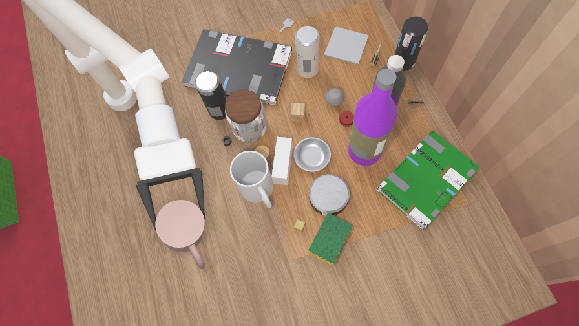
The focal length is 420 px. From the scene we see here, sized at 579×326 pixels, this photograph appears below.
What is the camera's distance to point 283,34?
1.065 meters

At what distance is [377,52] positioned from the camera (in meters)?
1.013

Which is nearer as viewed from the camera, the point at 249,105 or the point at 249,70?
the point at 249,105

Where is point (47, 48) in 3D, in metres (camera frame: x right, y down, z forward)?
(-0.636, -0.301, 1.094)

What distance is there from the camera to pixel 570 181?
97.7cm

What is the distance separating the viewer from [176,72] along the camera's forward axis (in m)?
1.045

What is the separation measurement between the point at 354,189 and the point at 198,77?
411 millimetres

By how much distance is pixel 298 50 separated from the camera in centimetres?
92.5

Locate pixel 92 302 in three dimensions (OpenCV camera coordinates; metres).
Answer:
(-0.405, 0.286, 0.855)

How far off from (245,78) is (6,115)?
1572mm

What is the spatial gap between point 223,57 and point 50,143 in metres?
0.462

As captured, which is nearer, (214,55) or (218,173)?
(218,173)

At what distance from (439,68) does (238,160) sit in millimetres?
860

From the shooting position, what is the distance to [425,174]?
89.1 cm

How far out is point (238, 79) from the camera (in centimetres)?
100.1

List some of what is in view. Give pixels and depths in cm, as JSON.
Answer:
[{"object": "can", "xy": [329, 195], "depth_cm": 87.0}, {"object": "mug", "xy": [181, 228], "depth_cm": 58.1}]

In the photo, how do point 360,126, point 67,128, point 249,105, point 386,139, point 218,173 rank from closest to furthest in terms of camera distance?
point 360,126 < point 386,139 < point 249,105 < point 218,173 < point 67,128

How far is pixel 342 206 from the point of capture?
86.1 cm
